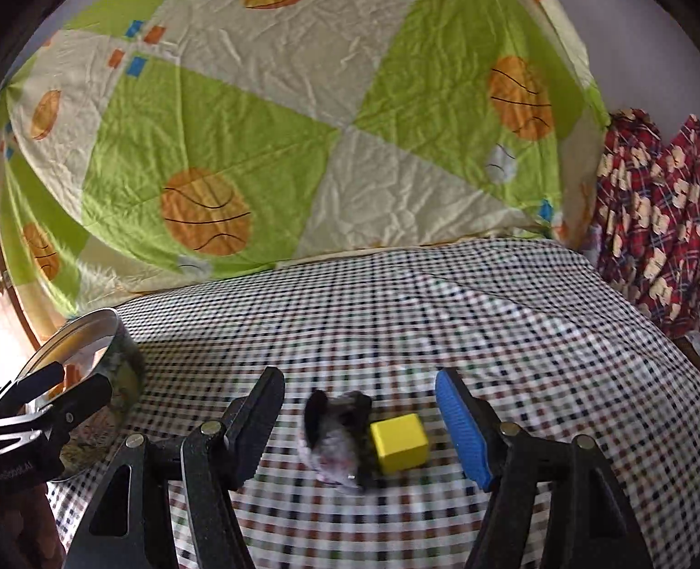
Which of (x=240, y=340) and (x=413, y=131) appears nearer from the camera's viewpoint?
(x=240, y=340)

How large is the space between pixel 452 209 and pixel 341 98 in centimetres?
24.5

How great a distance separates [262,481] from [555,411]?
221mm

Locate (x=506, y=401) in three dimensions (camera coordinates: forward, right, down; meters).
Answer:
(0.178, 0.120, 0.089)

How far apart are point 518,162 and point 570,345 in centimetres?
32.6

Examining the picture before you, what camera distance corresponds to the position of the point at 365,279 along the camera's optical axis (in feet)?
1.290

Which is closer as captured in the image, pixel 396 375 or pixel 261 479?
pixel 261 479

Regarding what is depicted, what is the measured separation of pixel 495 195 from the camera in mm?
411

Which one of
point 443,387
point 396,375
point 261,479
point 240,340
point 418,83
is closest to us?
point 443,387

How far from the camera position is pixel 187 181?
1.204 feet

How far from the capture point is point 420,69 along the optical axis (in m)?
0.320

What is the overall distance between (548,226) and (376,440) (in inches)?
18.93

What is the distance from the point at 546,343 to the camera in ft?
0.722

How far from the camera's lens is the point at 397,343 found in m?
0.264

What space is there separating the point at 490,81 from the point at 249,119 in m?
0.381

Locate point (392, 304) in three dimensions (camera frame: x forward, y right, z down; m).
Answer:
(0.327, 0.050, 0.024)

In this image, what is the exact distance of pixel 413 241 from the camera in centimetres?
44.8

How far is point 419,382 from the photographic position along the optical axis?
8.48 inches

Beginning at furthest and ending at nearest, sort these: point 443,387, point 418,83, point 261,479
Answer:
point 418,83 → point 261,479 → point 443,387

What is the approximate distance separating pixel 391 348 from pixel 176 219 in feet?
1.286

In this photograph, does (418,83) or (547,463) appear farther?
(418,83)

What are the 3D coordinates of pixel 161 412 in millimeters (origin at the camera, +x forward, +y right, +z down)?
(211, -189, 124)

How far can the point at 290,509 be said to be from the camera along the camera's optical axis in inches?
5.16
